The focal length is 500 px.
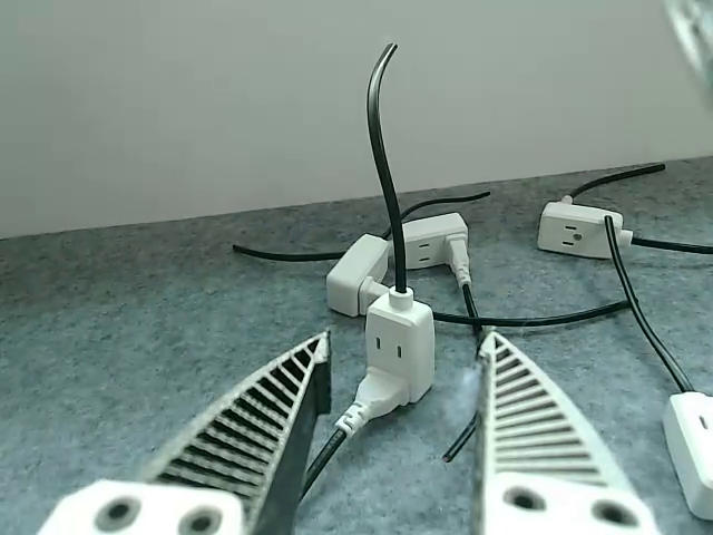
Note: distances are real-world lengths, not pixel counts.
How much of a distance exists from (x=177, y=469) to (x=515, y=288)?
26.3cm

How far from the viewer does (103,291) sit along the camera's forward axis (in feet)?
1.129

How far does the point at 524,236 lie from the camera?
363 millimetres

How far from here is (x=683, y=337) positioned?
0.271 meters

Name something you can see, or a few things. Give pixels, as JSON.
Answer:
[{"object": "cord", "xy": [382, 167]}]

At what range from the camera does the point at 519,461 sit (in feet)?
0.280

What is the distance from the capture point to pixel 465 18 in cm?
38.2

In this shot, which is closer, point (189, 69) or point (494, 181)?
point (189, 69)

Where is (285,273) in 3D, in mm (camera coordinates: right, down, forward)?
(-50, 3, 345)

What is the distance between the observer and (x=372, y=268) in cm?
30.1

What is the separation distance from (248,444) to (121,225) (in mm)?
376

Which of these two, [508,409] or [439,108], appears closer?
[508,409]

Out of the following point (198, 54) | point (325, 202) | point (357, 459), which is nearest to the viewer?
point (357, 459)

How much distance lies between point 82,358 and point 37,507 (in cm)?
9.3

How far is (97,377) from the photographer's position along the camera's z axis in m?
0.278

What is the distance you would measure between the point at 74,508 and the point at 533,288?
28.5cm

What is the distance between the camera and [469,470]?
0.216 metres

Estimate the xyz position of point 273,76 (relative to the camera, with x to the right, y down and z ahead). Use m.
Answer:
(-0.066, -0.150, 0.394)
